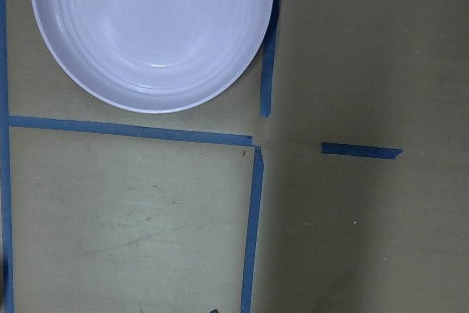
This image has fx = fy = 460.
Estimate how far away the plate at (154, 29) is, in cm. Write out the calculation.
Actual span ≈ 18.8 cm
Edges: (40, 30), (265, 30)
Span in pixels = 265 - 40 = 225 px
Distance from the camera = focal length · actual span / span in pixels = 460 · 18.8 / 225 = 38.4 cm
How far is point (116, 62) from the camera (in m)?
0.410
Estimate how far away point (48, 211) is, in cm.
45.0
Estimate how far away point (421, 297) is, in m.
0.459
